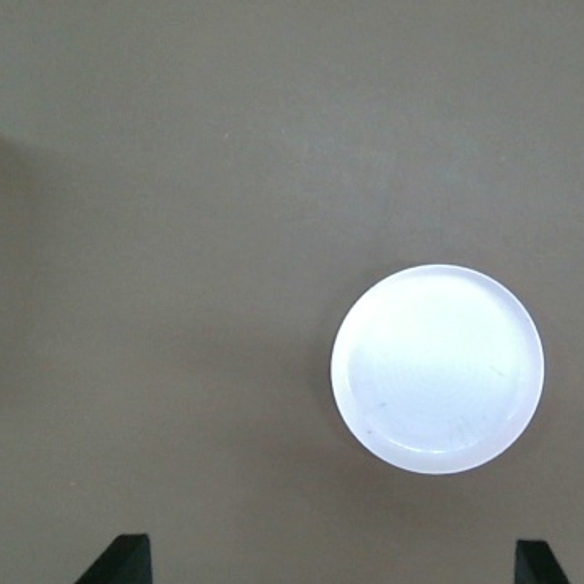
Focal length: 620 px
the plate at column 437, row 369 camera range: 55.7 cm
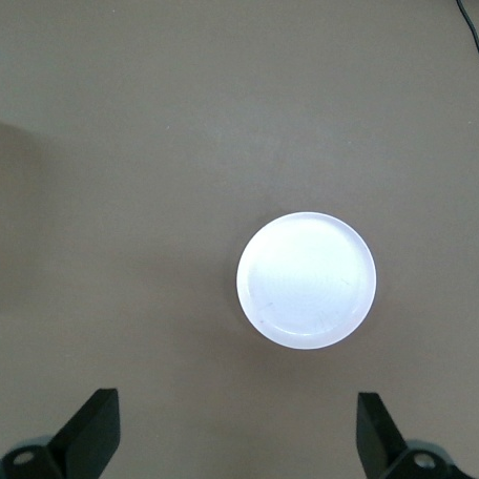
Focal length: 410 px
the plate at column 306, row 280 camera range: 55.6 cm
